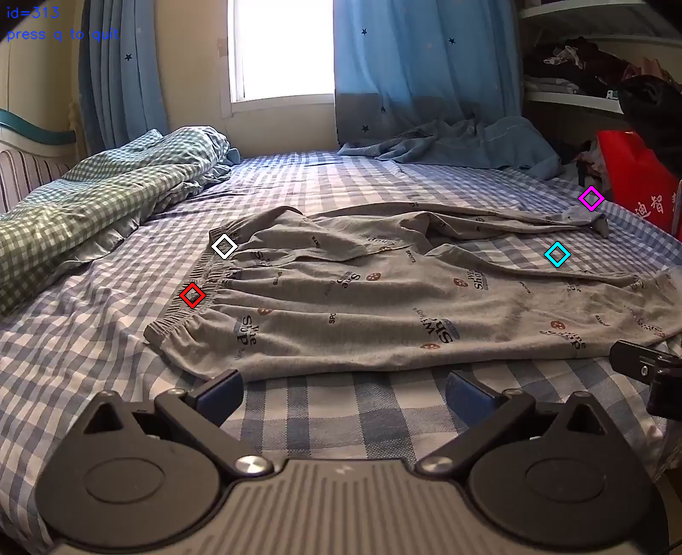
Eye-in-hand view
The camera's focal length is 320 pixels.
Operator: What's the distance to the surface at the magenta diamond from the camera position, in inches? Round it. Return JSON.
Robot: {"result_in": 27}
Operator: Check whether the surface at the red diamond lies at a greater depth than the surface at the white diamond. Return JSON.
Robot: {"result": false}
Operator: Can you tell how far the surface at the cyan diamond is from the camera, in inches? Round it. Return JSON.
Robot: {"result_in": 16}
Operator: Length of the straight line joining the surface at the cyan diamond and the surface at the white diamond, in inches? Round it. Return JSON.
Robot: {"result_in": 20}
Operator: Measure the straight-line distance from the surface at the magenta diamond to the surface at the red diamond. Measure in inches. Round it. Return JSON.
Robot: {"result_in": 39}
